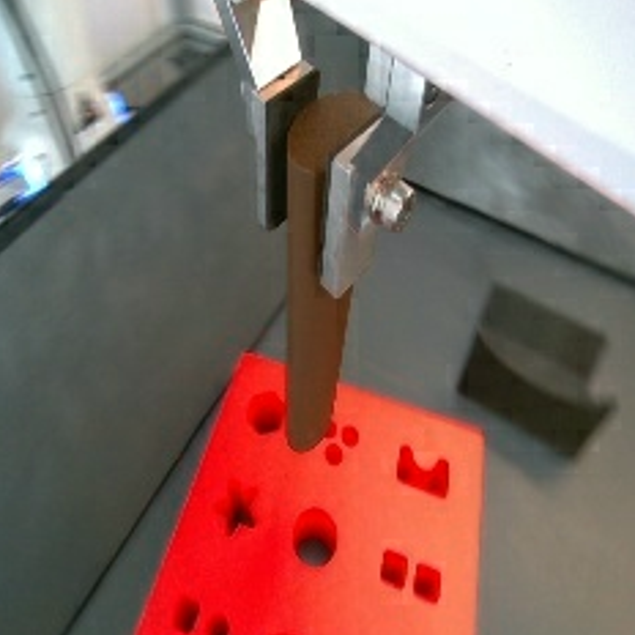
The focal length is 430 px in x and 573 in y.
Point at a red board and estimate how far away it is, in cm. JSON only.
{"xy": [359, 551], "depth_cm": 33.0}
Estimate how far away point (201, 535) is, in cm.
34.1
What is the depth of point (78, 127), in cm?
53.1
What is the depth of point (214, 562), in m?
0.331
